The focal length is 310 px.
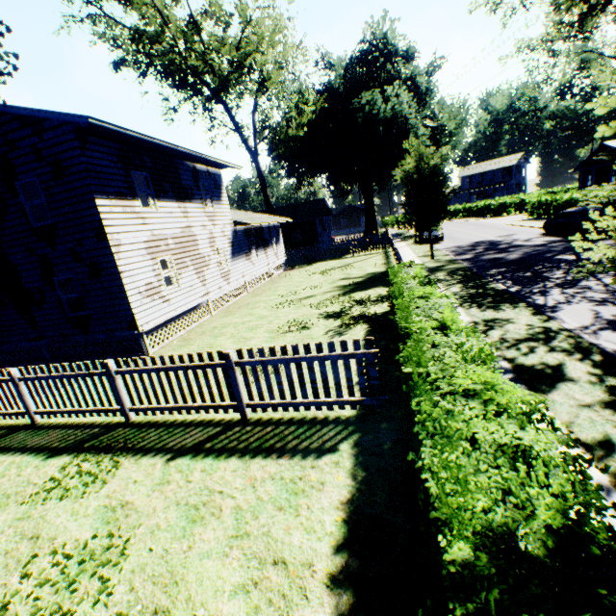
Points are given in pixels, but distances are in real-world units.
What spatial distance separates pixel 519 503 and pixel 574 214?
2565cm

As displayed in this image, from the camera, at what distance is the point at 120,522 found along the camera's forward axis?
4.73 metres

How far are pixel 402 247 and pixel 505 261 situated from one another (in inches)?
522

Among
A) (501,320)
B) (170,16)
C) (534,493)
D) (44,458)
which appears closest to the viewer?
(534,493)

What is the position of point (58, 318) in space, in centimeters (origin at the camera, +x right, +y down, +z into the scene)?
(-1011, 41, 1247)

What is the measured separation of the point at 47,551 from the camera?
4.47 meters

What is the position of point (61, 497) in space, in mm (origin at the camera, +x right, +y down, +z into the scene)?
(-4349, 3332, 5426)

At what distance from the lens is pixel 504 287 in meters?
12.2

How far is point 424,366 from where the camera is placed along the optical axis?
428 cm

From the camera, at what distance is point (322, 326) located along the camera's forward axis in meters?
11.9

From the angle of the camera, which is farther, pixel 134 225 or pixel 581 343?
pixel 134 225

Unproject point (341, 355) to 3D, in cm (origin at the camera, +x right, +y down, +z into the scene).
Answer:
(64, 92, 592)

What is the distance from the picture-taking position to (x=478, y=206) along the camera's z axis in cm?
5056

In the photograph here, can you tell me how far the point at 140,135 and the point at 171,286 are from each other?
42.2 ft

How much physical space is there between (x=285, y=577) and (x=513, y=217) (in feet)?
160

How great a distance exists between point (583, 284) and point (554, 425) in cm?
1154

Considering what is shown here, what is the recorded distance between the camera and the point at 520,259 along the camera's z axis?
16.8 m

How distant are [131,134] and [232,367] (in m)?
9.70

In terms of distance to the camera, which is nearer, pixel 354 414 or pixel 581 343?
pixel 354 414

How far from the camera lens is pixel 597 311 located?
888cm

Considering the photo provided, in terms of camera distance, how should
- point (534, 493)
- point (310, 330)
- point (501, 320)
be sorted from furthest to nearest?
point (310, 330), point (501, 320), point (534, 493)

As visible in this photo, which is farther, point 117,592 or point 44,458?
point 44,458

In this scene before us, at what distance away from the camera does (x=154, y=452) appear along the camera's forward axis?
6219 millimetres
